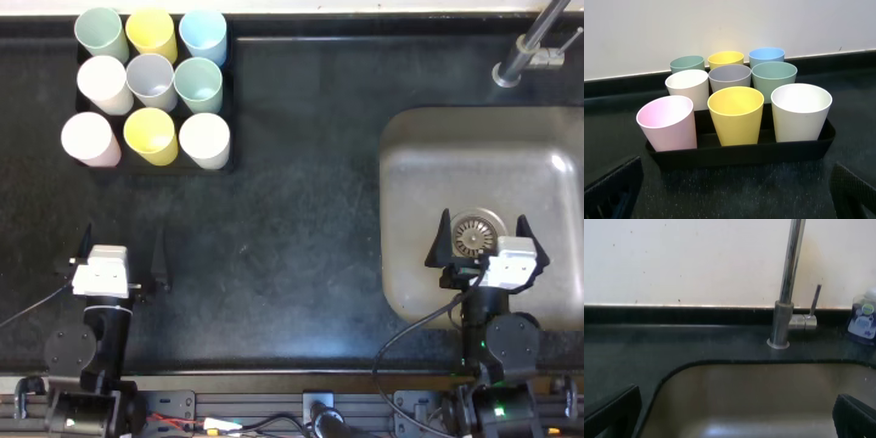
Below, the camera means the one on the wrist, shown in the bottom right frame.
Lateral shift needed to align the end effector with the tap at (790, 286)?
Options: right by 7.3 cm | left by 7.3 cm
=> right by 7.3 cm
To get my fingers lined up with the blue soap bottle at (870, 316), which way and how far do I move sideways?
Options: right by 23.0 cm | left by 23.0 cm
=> right by 23.0 cm
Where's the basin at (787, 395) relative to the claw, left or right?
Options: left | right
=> right
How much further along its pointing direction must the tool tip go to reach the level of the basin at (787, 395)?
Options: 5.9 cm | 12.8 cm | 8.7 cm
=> 12.8 cm
